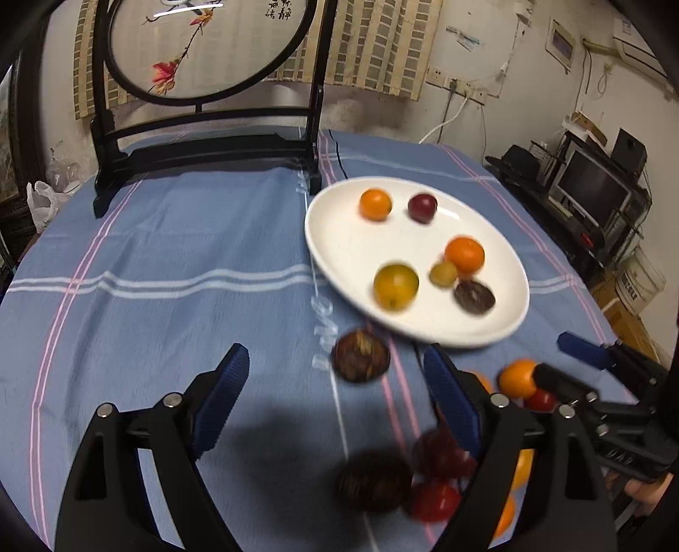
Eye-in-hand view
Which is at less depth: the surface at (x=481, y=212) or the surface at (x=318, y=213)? the surface at (x=318, y=213)
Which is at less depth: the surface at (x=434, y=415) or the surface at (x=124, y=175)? the surface at (x=434, y=415)
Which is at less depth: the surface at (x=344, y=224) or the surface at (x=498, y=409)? the surface at (x=498, y=409)
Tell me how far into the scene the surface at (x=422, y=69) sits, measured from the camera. 671 millimetres
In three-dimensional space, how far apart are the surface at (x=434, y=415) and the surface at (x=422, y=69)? 1021 millimetres
